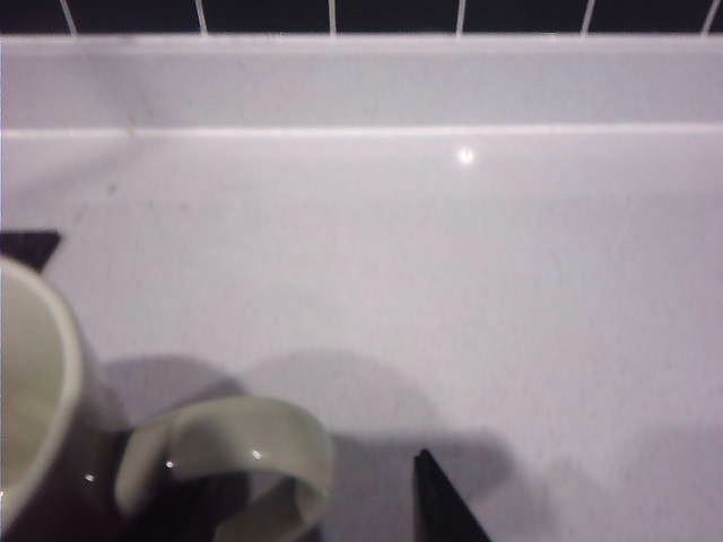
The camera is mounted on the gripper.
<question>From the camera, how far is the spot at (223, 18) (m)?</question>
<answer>approximately 0.308 m</answer>
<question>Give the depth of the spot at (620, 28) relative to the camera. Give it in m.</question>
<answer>approximately 0.323 m</answer>
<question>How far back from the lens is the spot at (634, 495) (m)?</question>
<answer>approximately 0.162 m</answer>
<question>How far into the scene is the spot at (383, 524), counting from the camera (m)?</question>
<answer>approximately 0.154 m</answer>
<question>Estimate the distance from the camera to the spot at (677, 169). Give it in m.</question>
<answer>approximately 0.312 m</answer>
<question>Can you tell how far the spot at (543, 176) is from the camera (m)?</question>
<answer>approximately 0.304 m</answer>
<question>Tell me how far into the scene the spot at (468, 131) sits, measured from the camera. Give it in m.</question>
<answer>approximately 0.343 m</answer>
